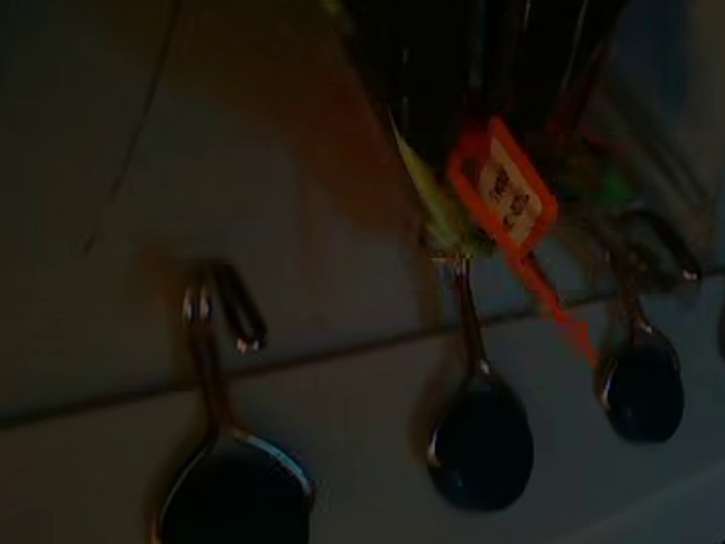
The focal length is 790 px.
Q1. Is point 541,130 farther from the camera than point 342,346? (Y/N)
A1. N

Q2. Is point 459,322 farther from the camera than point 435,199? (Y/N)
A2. Y

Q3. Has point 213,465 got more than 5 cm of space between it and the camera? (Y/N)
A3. Y

